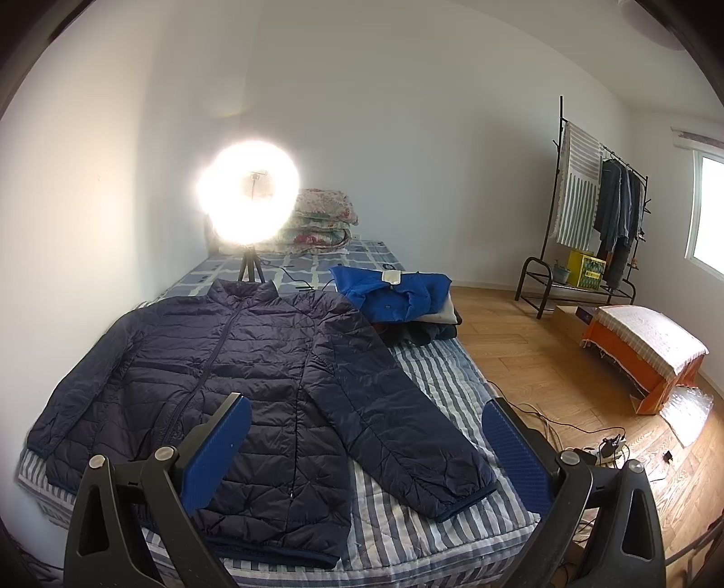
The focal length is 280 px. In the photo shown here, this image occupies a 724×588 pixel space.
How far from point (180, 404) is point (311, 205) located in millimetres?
1189

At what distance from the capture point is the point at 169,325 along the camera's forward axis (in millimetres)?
617

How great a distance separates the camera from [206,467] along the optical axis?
0.238ft

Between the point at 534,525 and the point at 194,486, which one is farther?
the point at 534,525

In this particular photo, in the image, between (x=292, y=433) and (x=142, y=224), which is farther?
(x=142, y=224)

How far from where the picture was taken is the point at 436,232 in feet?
6.713

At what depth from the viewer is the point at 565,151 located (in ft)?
4.953

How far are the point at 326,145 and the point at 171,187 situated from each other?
46.08 inches

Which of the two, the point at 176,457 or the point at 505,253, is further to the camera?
the point at 505,253

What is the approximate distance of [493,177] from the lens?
1868 millimetres

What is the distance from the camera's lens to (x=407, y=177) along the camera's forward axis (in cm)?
183.4

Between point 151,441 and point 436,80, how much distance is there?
2.418m

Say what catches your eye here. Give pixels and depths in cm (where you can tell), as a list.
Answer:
- clothes rack (554, 172)
- orange stool (642, 353)
- striped bed (434, 367): 63.2 cm
- tripod (249, 194): 79.1 cm
- dark navy quilted jacket (235, 375): 50.1 cm
- bright blue garment (393, 294): 74.5 cm

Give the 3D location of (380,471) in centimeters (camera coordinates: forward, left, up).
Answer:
(36.5, -1.9, -23.4)

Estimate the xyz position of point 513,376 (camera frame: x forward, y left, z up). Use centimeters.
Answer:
(118.8, -69.9, -30.3)

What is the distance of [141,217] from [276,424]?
837mm

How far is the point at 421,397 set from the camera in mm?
497

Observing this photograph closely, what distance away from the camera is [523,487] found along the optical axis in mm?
76
